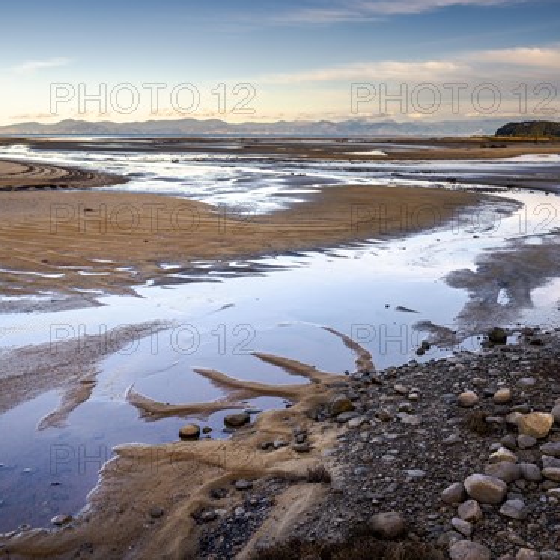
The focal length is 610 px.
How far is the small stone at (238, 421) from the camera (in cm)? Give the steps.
Edges: (223, 423), (250, 417)
Actual size ≈ 26.9 cm
Size in pixels = √((250 - 223)² + (423 - 417)²) = 28 px
Distance = focal length · actual size / size in pixels = 610 · 26.9 / 28 = 586.0 cm
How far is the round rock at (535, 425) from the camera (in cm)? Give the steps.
Edges: (517, 425), (553, 425)
Actual size ≈ 27.7 cm
Size in pixels = 553 - 517 = 36 px
Distance = focal length · actual size / size in pixels = 610 · 27.7 / 36 = 469.4 cm
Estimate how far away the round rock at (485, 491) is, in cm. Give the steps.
Edges: (463, 484), (507, 493)
Actual size ≈ 28.7 cm
Size in pixels = √((507 - 463)² + (493 - 484)²) = 45 px
Distance = focal length · actual size / size in pixels = 610 · 28.7 / 45 = 389.0 cm
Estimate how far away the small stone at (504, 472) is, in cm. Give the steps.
Edges: (484, 467), (521, 474)
Actual size ≈ 25.4 cm
Size in pixels = √((521 - 484)² + (474 - 467)²) = 38 px
Distance = focal length · actual size / size in pixels = 610 · 25.4 / 38 = 407.7 cm
